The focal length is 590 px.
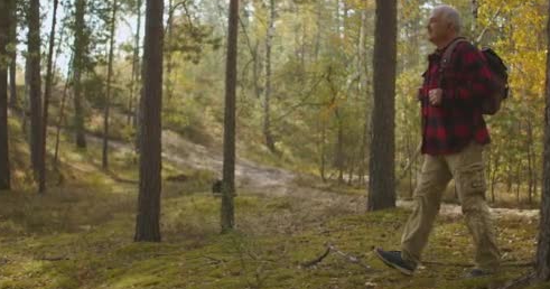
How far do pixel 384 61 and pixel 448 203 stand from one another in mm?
3457

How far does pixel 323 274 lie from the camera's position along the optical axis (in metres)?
5.92

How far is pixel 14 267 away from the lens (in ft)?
28.9

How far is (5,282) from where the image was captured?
7.82 metres

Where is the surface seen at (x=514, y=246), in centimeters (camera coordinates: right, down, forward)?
(270, 115, 667)

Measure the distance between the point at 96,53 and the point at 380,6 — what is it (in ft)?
41.7

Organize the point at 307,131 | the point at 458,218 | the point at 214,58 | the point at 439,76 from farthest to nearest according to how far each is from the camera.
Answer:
the point at 214,58 → the point at 307,131 → the point at 458,218 → the point at 439,76

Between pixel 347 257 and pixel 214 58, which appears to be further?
pixel 214 58

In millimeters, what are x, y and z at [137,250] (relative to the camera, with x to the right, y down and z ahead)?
(-2158, 1658, 9294)

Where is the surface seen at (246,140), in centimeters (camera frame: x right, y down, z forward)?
(-169, -24, 3588)

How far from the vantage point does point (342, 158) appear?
73.1 feet

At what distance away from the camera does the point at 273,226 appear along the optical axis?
11417 mm

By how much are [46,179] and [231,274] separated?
52.4 ft

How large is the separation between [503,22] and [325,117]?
7463 millimetres

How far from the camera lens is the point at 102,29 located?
2031 cm

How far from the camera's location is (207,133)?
37034 millimetres

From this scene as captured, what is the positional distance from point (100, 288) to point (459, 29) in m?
5.01

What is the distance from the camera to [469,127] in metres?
4.66

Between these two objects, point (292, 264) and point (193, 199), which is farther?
point (193, 199)

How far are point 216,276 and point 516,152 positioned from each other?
10.3 m

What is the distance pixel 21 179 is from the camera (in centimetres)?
1924

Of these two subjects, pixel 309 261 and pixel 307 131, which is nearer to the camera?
pixel 309 261

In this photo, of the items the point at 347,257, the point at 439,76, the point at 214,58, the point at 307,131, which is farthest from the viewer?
the point at 214,58
